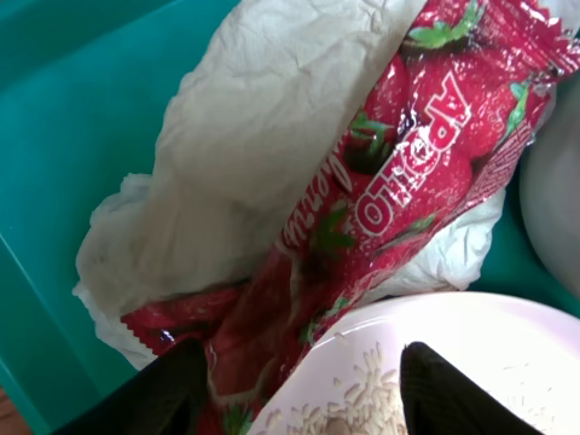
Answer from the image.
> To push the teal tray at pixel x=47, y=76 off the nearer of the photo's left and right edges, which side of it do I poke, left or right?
Right
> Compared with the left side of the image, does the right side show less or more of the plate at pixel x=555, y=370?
More
